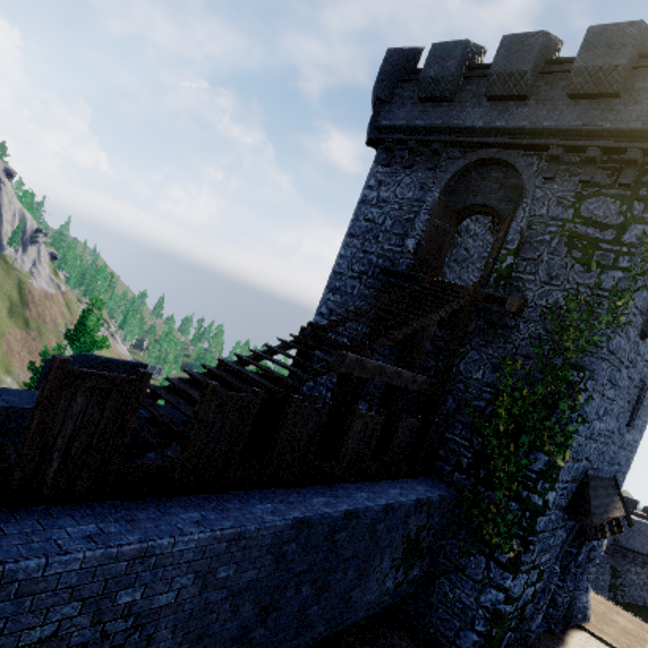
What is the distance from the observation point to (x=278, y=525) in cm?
754

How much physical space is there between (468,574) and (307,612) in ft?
19.4

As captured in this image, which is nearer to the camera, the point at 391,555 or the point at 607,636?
the point at 391,555

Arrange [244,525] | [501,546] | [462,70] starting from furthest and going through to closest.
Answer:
[462,70]
[501,546]
[244,525]

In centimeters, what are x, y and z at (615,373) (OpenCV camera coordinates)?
(796, 138, 1350)

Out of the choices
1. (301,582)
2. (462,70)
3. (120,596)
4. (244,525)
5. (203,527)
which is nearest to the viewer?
(120,596)

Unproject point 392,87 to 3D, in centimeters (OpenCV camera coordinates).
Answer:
(249, -839, 1836)

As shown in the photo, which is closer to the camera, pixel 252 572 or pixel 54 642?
pixel 54 642

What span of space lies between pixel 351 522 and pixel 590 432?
310 inches

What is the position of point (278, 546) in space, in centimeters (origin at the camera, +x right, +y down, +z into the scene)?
(-69, 345, 770)

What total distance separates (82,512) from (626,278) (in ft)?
41.8

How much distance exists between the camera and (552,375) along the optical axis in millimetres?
12869

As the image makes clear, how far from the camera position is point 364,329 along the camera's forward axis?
17238 mm

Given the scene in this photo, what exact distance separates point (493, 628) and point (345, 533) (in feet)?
21.0

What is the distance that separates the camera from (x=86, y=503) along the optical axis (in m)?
6.06

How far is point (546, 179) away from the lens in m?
14.3

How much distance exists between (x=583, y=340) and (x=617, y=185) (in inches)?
165

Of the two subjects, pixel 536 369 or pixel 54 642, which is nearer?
pixel 54 642

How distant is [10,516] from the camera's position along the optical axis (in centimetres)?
526

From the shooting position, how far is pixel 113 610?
5589mm

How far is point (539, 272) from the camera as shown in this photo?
13.8 meters

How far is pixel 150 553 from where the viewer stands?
5770mm

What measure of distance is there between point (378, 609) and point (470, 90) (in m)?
15.3
